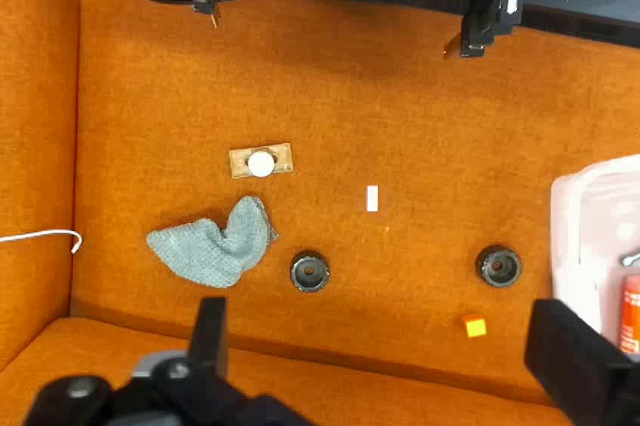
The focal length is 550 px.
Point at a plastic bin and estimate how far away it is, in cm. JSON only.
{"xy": [567, 257], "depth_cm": 72.6}
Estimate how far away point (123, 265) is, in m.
0.884
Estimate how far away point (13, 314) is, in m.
0.799
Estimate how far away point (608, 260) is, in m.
0.808
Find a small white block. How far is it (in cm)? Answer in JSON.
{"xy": [372, 198], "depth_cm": 82.8}
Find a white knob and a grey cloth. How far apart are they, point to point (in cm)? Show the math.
White knob: pixel (261, 162), depth: about 81.6 cm
Grey cloth: pixel (218, 249), depth: about 79.6 cm
Difference in the image plane: about 14.2 cm
Depth difference = 81.6 - 79.6 = 2.0 cm
Straight-line distance = sqrt(difference in the image plane^2 + depth difference^2) = sqrt(14.2^2 + 2.0^2) = 14.3 cm
